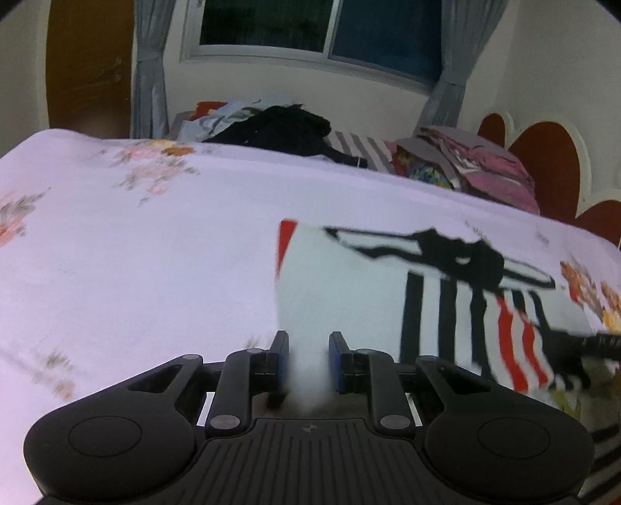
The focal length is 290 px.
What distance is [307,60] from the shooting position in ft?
4.63

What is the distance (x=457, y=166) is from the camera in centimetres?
97.2

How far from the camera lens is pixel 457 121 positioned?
5.210 feet

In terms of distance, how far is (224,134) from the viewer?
1007 millimetres

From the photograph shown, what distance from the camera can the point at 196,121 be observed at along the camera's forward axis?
40.28 inches

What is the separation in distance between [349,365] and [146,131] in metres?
1.86

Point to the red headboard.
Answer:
[543,163]

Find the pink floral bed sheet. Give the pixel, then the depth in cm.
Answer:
(136, 253), 25.2 cm

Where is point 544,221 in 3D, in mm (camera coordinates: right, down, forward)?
(581, -119, 537)

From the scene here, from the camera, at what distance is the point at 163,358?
18.5 centimetres

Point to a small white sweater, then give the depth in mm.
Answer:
[349, 287], 261 mm

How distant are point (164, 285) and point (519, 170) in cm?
134.6

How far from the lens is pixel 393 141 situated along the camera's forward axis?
1.56m

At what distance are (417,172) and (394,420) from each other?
51.22 inches

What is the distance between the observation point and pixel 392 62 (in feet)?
4.72

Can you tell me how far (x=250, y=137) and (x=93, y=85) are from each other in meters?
1.42

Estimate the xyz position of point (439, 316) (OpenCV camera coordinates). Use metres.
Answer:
(0.120, 0.044, 0.250)

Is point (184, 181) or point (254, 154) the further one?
point (254, 154)

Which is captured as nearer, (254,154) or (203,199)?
(203,199)

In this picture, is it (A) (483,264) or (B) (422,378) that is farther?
(A) (483,264)
